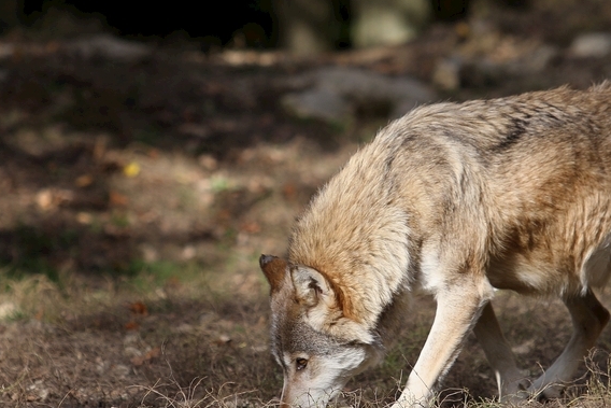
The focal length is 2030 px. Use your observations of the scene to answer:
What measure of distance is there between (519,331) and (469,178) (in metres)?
3.35

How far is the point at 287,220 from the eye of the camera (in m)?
21.4

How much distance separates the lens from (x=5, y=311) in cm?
1543

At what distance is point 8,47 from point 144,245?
8.40 meters

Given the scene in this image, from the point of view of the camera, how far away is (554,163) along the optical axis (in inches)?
472

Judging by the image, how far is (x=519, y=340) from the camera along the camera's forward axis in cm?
1455

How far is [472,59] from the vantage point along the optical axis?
97.1 feet

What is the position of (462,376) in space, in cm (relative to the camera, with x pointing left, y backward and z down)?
(-104, -1348, 114)

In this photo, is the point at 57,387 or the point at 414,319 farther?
the point at 414,319

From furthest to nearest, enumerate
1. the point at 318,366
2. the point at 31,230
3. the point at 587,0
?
the point at 587,0, the point at 31,230, the point at 318,366

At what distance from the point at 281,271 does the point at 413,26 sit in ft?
77.0

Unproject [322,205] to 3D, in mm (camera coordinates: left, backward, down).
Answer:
(-101, -12231, 7)

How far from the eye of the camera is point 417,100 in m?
26.5

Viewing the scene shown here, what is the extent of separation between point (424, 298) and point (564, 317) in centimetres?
268

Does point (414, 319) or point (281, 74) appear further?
point (281, 74)

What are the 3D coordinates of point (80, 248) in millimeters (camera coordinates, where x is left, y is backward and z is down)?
(2288, -20537, 448)

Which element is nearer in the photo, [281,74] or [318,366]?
[318,366]

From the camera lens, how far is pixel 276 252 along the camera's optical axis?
1988cm

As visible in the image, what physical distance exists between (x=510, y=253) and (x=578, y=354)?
58.6 inches

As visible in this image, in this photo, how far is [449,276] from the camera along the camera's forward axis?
11.5m

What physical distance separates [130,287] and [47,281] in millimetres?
724

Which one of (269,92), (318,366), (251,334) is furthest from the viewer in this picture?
(269,92)

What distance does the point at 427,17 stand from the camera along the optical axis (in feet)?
116
